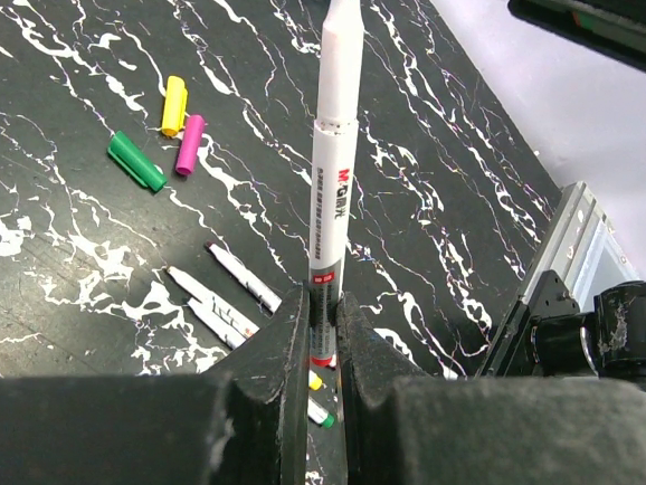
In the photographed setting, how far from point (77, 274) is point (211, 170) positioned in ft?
0.368

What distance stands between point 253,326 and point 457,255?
23.6cm

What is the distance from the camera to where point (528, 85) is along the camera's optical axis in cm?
57.9

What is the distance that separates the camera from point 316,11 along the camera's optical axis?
0.420 m

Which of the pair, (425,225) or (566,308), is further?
(566,308)

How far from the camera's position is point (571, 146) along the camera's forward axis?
59.7 centimetres

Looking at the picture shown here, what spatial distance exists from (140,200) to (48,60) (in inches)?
4.03

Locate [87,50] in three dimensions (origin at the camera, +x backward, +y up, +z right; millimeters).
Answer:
(-288, 126, -154)

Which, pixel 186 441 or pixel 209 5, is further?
pixel 209 5

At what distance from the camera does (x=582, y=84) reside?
54.4cm

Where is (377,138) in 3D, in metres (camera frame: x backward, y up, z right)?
(-0.417, 0.099, 0.052)

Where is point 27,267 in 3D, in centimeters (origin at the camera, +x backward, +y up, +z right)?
(-23.6, -1.4, -16.0)

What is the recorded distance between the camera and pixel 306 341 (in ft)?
0.430

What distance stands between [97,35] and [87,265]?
15.9cm

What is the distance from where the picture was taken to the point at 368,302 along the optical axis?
1.168 feet

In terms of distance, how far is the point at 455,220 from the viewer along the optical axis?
1.467 ft

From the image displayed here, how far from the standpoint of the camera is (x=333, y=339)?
0.482 feet

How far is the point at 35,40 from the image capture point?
272mm

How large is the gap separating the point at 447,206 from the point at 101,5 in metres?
0.340

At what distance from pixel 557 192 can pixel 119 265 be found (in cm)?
55.0

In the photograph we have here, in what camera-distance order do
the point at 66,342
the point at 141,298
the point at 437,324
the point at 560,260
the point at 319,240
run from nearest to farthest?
the point at 319,240 → the point at 66,342 → the point at 141,298 → the point at 437,324 → the point at 560,260

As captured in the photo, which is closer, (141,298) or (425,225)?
(141,298)

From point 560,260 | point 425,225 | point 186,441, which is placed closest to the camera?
point 186,441
